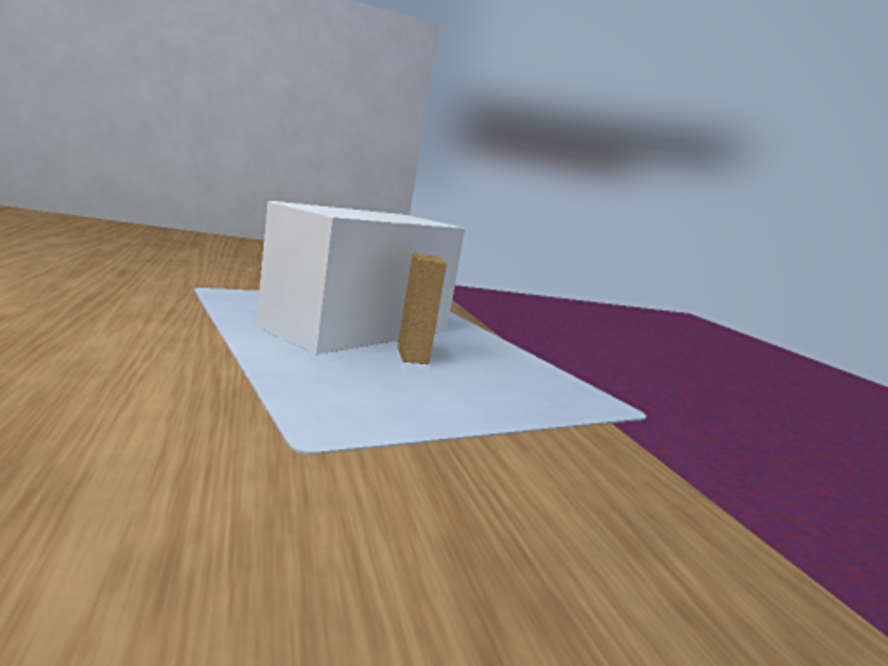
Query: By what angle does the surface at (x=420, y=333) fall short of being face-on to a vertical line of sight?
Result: 90°
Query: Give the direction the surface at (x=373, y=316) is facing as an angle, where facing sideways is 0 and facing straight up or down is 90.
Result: 0°
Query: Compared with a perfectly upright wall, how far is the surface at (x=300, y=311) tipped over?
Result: 0°
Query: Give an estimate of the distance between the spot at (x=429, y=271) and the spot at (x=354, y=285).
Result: 3 inches
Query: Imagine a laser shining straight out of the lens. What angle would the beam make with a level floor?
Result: 14°
